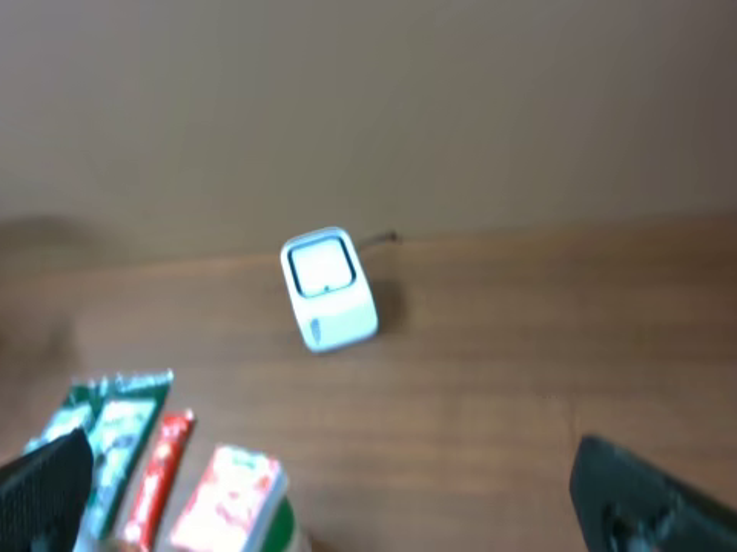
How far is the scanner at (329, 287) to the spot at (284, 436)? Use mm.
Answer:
171 millimeters
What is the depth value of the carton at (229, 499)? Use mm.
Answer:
331 millimeters
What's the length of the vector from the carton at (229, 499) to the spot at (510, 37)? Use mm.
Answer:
536 millimeters
